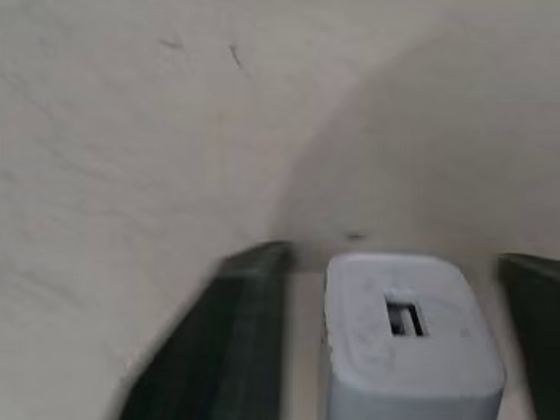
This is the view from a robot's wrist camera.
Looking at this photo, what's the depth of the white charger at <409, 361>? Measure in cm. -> That's 8.6 cm.
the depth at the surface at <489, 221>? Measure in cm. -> Somewhere near 10.3 cm.
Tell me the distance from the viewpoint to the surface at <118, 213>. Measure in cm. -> Approximately 10.8 cm.
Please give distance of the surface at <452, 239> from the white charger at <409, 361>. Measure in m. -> My estimate is 0.027 m.
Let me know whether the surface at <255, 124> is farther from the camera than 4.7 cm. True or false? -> true
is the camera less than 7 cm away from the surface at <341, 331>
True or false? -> false
